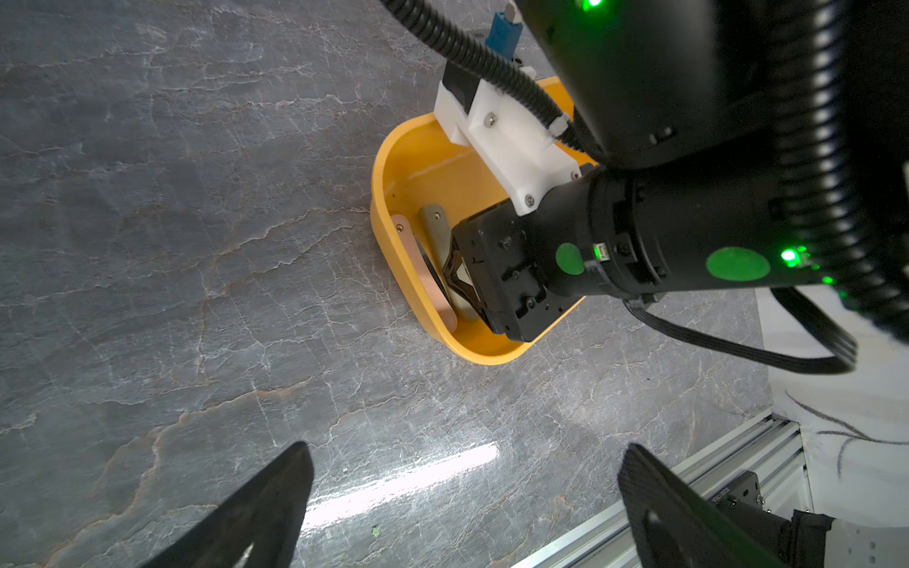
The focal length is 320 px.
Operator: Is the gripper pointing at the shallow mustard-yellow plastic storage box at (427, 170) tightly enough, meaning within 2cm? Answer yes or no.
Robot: No
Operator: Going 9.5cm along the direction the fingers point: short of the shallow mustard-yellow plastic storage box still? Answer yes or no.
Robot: Yes
